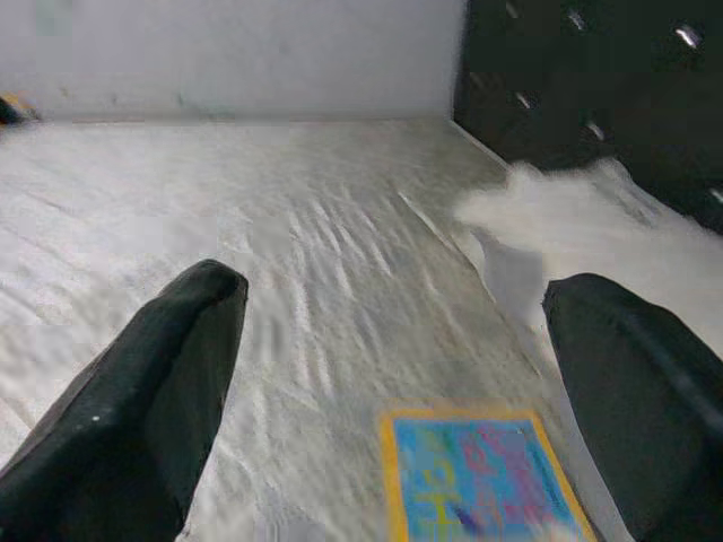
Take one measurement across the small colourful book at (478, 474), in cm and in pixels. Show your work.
Physical size: about 18.5 cm
Edges: (384, 474), (565, 474)
Size in pixels = 565 - 384 = 181 px
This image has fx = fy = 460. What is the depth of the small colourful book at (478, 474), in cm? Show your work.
Depth = focal length * physical size / size in pixels = 460 * 18.5 / 181 = 47.0 cm
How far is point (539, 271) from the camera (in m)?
0.577
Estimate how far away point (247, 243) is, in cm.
80.9
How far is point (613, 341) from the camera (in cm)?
7.8
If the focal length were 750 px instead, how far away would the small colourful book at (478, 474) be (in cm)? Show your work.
Depth = focal length * physical size / size in pixels = 750 * 18.5 / 181 = 76.7 cm
